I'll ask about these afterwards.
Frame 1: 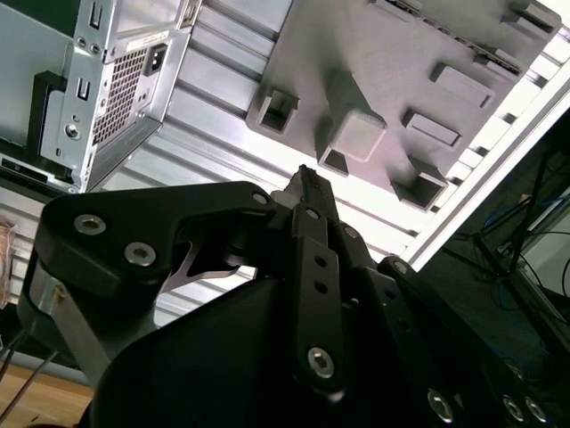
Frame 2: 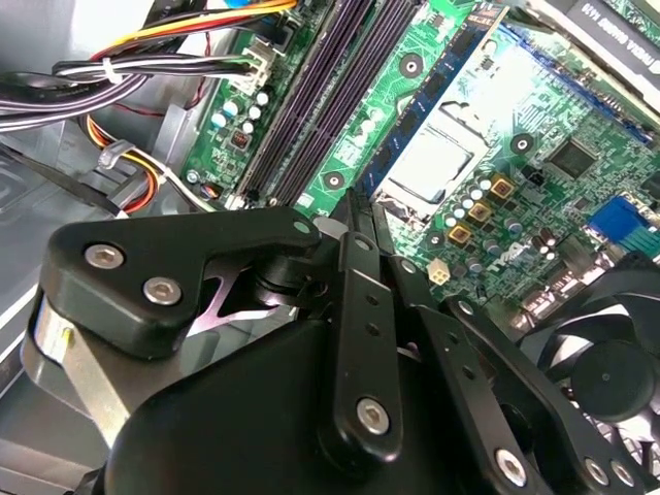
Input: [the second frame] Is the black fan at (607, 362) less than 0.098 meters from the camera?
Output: no
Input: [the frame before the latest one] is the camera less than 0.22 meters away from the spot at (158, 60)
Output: no
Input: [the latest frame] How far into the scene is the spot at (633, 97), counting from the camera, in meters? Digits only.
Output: 0.14
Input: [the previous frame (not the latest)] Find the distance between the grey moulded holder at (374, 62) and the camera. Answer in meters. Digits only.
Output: 0.32
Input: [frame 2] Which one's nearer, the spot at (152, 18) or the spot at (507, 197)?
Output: spot at (152, 18)
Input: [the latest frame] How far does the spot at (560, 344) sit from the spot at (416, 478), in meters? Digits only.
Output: 0.19
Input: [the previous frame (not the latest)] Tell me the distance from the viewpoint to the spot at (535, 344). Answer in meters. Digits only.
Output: 1.74
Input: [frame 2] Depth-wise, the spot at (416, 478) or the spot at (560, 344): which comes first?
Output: spot at (416, 478)
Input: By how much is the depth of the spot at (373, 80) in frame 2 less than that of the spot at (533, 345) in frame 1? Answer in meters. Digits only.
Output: 1.53
